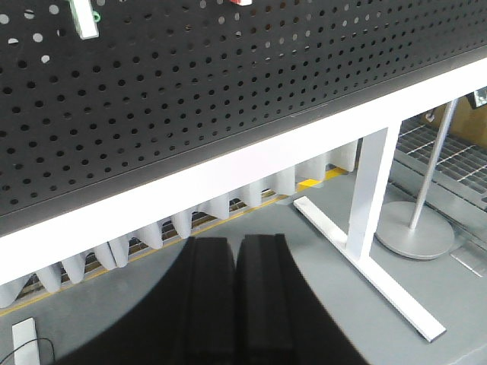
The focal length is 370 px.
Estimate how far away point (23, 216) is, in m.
0.323
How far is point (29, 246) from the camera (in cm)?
32.8
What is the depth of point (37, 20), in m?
0.253
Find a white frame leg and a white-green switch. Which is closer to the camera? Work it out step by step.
White frame leg: at (365, 206), depth ≈ 111.1 cm
White-green switch: at (84, 18), depth ≈ 24.8 cm
Comparison: 24.8 < 111.1
Closer to the camera: white-green switch
